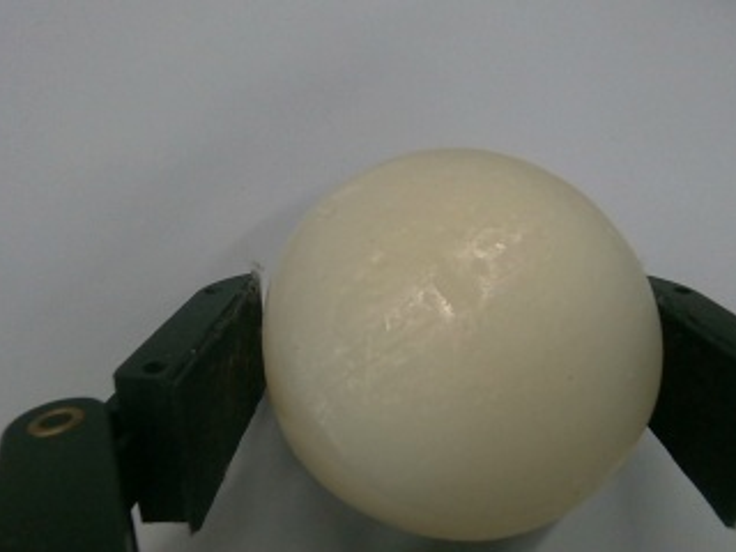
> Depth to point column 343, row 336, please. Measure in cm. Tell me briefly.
Seen from the camera, point column 343, row 336 lies at a depth of 6.9 cm.
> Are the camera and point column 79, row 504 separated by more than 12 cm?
no
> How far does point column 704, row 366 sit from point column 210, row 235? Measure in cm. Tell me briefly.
The distance from point column 210, row 235 to point column 704, row 366 is 10.4 cm.
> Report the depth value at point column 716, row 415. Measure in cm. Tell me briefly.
The depth of point column 716, row 415 is 7.0 cm.
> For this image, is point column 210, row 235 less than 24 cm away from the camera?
yes
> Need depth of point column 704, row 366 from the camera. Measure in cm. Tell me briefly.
Point column 704, row 366 has a depth from the camera of 7.2 cm.
